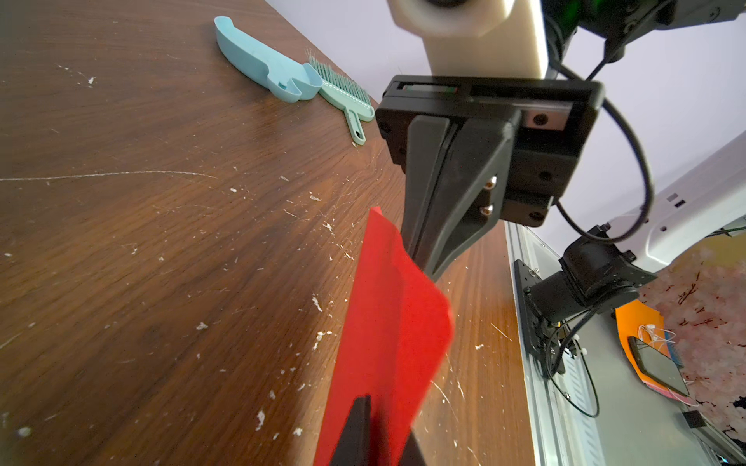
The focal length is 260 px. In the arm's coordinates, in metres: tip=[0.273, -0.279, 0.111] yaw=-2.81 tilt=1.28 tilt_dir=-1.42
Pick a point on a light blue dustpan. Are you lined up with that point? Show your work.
Light blue dustpan: pixel (291, 80)
Spot straight below the gripper: (294, 447)
Offset right in the image ≈ -0.090 m
Offset up in the image ≈ 0.334 m
Image right, in the arm's axes = (cos(yaw), sin(yaw)) = (cos(-2.81), sin(-2.81)) = (-0.946, -0.326)
Image up, in the arm's axes = (-sin(yaw), cos(yaw)) = (0.326, -0.946)
Move = offset right × image right + offset up × image up = -0.090 × (-0.946, -0.326) + 0.334 × (0.326, -0.946) = (0.194, -0.287) m
Goal = tip + move = (0.273, -0.279) + (0.194, -0.287) = (0.467, -0.566) m
Distance to move = √(0.194² + (-0.287)²) = 0.346 m
Lined up (within 0.02 m)? 0.346 ≥ 0.02, so no
